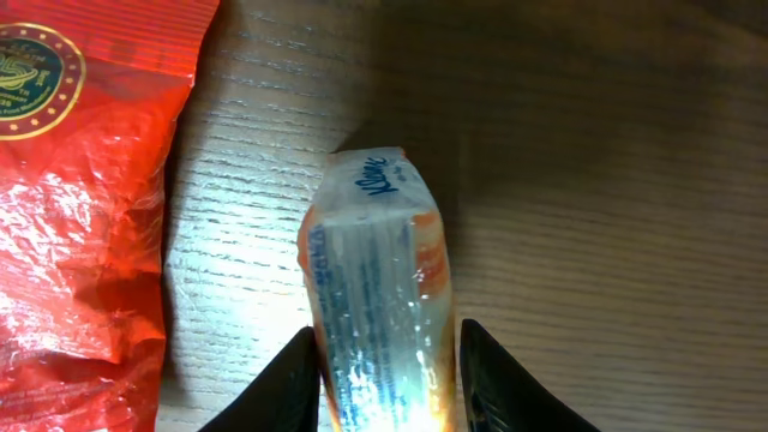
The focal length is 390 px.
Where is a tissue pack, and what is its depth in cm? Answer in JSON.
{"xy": [378, 288], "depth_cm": 7.6}
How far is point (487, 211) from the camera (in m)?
0.126
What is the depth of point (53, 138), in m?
0.083
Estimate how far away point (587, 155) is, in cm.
12.1
